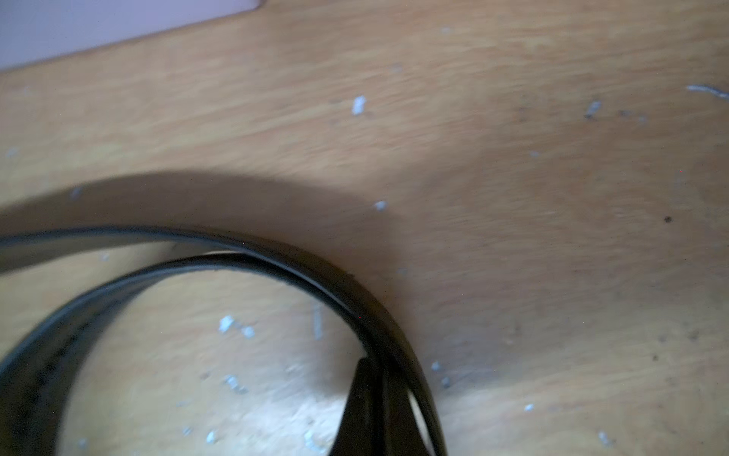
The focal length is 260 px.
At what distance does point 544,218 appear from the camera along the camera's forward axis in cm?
11.8

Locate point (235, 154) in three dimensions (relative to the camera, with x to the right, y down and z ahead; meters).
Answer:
(-0.061, -0.031, 0.120)

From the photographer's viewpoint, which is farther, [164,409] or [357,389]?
[164,409]

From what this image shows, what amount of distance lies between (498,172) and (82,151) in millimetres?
196

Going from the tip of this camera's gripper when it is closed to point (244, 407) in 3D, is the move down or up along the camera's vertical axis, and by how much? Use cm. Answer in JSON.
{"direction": "down", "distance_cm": 2.5}

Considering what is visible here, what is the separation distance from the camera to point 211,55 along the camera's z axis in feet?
0.401

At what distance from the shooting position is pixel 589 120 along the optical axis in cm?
12.0

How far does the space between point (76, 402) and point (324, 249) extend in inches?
5.08

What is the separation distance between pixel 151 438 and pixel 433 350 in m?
0.131

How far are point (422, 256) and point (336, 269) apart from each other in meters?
0.039

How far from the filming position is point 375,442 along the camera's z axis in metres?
0.061

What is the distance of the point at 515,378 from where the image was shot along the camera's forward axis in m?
0.114

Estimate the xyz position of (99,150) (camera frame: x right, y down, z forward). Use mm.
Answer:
(-126, -34, 120)

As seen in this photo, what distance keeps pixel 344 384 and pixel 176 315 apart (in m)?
0.082

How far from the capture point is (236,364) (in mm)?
115

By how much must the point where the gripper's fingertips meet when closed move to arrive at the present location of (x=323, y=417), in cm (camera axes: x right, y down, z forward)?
(-2.0, 2.9, 1.8)

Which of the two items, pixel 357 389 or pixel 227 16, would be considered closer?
pixel 357 389

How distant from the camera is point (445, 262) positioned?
0.117 meters

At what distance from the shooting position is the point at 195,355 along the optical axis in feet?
0.379

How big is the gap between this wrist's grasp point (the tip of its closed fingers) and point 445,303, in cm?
4.5

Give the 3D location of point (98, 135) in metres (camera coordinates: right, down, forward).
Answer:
(-0.127, -0.040, 0.121)

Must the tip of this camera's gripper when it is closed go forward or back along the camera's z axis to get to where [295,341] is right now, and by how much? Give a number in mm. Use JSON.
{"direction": "forward", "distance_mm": 20}

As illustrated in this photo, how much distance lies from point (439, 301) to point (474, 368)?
3.2 centimetres

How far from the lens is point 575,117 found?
12.0cm

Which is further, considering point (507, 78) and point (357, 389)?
point (507, 78)
